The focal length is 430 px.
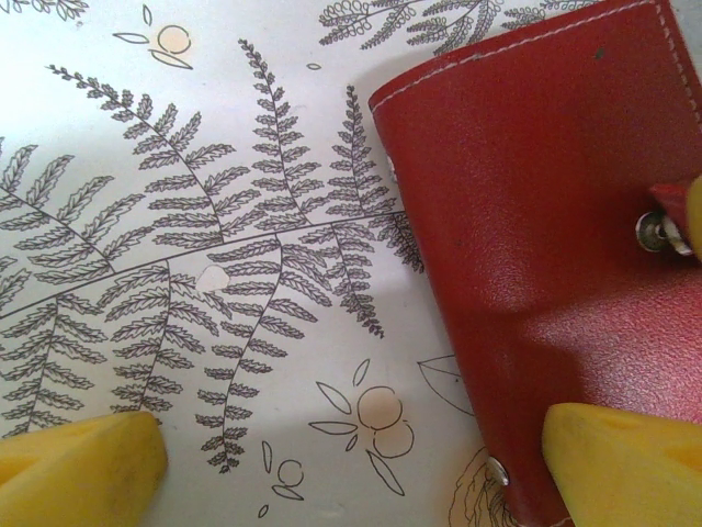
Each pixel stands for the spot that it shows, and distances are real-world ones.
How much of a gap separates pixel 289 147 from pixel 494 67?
49 millimetres

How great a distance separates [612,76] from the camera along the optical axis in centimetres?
9.2

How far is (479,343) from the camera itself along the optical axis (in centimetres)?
9.0

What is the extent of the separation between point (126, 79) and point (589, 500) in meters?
0.132

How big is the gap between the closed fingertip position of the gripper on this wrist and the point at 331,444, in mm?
10

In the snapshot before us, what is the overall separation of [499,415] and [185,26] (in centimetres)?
11.5

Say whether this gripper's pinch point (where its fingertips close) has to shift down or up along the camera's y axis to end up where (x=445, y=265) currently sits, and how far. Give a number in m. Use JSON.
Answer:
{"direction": "up", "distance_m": 0.034}

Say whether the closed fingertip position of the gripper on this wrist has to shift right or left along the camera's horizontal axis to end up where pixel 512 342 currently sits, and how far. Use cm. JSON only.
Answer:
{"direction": "right", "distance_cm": 3.1}

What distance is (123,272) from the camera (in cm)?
9.5

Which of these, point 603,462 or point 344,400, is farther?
point 344,400

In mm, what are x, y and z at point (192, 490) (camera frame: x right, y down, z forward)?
(-36, 49, 93)

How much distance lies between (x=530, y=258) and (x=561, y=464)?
0.136ft

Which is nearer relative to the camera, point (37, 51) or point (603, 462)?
point (603, 462)

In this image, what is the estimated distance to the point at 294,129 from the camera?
4.05 inches

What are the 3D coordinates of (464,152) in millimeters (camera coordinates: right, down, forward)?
(23, -23, 88)

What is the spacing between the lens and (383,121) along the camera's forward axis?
0.093m

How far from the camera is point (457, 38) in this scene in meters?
0.111

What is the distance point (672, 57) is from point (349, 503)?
0.124 m

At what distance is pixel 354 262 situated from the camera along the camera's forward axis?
0.334ft

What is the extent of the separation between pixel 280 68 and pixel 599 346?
96 millimetres

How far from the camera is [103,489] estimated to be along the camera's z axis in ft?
0.240

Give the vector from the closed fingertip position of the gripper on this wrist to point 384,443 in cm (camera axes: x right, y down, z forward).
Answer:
(0.5, 0.7, 0.5)

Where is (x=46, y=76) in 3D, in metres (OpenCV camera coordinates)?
(-0.070, -0.043, 0.097)

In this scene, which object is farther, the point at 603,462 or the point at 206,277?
the point at 206,277

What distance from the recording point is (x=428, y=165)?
8.9cm
